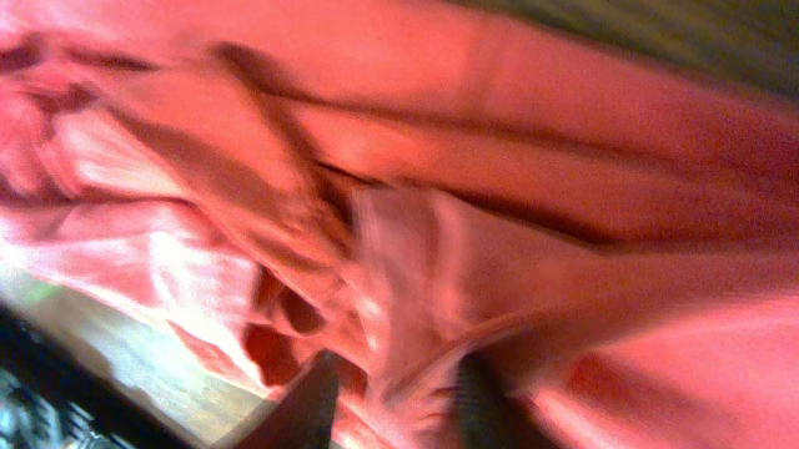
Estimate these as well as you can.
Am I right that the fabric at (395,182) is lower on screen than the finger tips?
no
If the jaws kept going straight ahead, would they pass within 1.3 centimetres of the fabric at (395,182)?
no
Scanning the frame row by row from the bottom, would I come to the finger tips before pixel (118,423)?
no
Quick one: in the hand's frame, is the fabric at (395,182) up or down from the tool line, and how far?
3.0 centimetres up
